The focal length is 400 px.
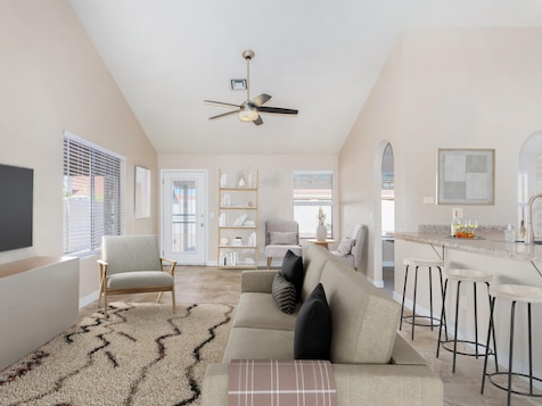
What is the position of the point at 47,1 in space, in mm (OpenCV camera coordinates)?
(-2208, -1987, 3813)

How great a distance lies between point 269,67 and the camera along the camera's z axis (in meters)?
5.51

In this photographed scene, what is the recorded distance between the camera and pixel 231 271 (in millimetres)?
7285

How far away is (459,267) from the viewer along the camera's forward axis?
3.71 meters

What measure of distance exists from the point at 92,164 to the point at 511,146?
5085 millimetres

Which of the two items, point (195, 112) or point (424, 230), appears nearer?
point (424, 230)

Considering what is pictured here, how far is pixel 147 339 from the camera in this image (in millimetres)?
3438

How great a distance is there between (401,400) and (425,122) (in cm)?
386

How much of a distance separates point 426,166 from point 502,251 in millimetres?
2291

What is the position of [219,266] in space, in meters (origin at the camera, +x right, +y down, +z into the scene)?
(-0.99, 1.21, 7.51)

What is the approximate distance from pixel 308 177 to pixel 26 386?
6329mm

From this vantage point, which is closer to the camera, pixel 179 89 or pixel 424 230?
pixel 424 230

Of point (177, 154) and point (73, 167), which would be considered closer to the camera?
point (73, 167)

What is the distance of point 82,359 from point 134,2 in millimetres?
3702

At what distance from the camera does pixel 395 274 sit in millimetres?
5174

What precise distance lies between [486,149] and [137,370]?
4.35m

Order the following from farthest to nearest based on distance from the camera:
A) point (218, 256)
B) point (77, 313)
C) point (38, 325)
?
point (218, 256) > point (77, 313) > point (38, 325)

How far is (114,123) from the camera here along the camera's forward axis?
219 inches

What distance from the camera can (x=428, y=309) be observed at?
169 inches

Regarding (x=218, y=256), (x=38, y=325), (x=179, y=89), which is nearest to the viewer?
(x=38, y=325)

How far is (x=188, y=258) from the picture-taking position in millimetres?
7954

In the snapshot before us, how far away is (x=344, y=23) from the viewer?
4785 millimetres

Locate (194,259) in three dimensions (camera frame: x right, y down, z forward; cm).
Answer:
(-156, 115, 796)
